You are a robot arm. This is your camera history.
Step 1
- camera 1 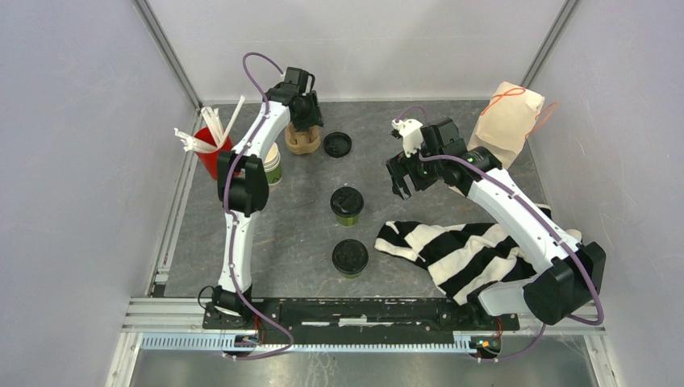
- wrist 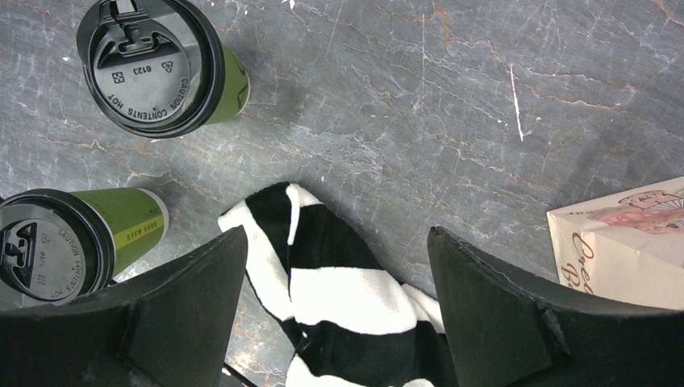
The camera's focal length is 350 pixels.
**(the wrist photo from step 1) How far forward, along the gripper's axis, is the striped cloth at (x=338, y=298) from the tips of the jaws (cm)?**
4.1 centimetres

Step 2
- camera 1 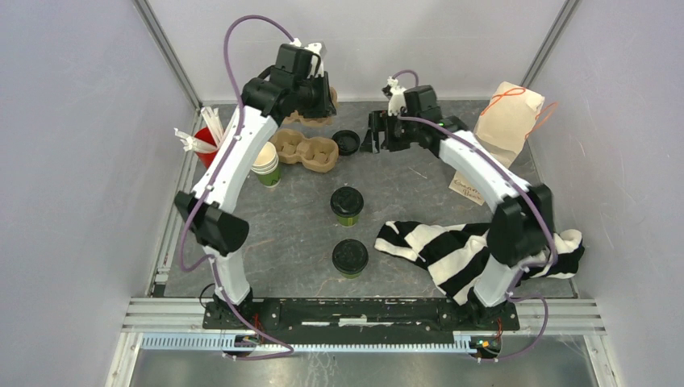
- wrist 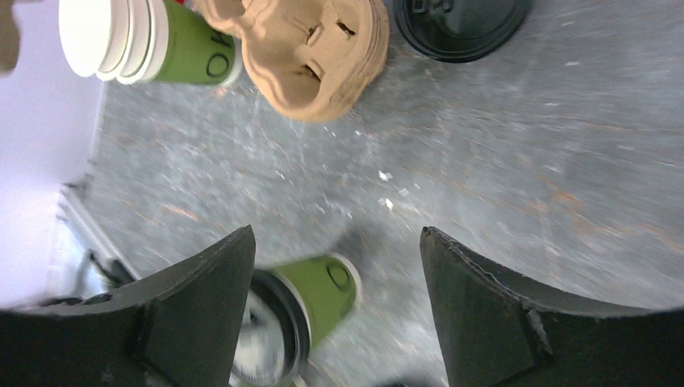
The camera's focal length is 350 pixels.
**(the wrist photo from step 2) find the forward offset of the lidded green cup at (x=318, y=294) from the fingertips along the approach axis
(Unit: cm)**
2.6 centimetres

